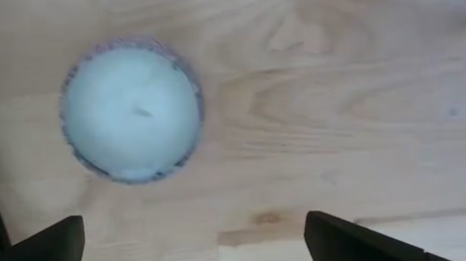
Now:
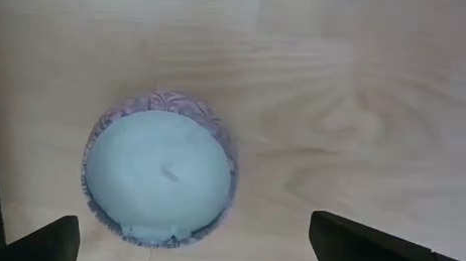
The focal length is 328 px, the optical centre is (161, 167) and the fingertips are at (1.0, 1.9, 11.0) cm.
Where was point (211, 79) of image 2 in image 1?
[164, 20]
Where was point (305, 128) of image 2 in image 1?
[257, 52]
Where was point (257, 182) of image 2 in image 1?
[225, 111]
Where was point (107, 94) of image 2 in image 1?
[68, 52]
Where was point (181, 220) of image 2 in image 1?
[162, 154]
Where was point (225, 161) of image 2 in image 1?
[189, 86]
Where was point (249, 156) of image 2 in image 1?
[213, 86]
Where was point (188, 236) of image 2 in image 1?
[171, 167]
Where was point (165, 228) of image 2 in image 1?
[150, 165]
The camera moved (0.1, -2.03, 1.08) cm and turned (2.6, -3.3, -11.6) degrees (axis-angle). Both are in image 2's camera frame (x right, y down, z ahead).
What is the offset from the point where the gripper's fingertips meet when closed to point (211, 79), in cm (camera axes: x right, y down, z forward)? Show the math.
In image 1: (164, 20)
Lens distortion: small
With the camera's turn undone = (164, 20) rotated by (-2.6, 3.3, 11.6) degrees = (210, 42)
Shift in y = 42 − 79 = -37 px
Pixels from centre = 42 − 167 = -125 px
Depth = (focal length × move down − pixels from centre × move ahead) / shift = (328 × (-2.03) − (-125) × 1.08) / (-37) = (-665.84 − (-135)) / (-37) = -530.84 / (-37) = 14.3 cm
Right of the camera = (x − centre x) × depth / focal length = (211 − 161) × 14.3 / 328 = 2.2 cm
Down from the camera = (y − centre y) × depth / focal length = (79 − 167) × 14.3 / 328 = -3.8 cm
From the fingertips = (right, down, depth) − fingertips = (2.2, -3.8, 14.3) − (1.0, 1.9, 11.0) = (1.2, -5.7, 3.3) cm
Between the fingers? no
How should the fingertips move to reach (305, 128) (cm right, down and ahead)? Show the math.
In image 1: (257, 52)
Lens distortion: small
With the camera's turn undone = (257, 52) rotated by (-2.6, 3.3, 11.6) degrees = (296, 90)
Shift in y = 90 − 128 = -38 px
Pixels from centre = 90 − 167 = -77 px
Depth = (focal length × move down − pixels from centre × move ahead) / shift = (328 × (-2.03) − (-77) × 1.08) / (-38) = (-665.84 − (-83.16)) / (-38) = -582.68 / (-38) = 15.3 cm
Right of the camera = (x − centre x) × depth / focal length = (305 − 161) × 15.3 / 328 = 6.7 cm
Down from the camera = (y − centre y) × depth / focal length = (128 − 167) × 15.3 / 328 = -1.8 cm
From the fingertips = (right, down, depth) − fingertips = (6.7, -1.8, 15.3) − (1.0, 1.9, 11.0) = (5.7, -3.7, 4.3) cm
Between the fingers? no
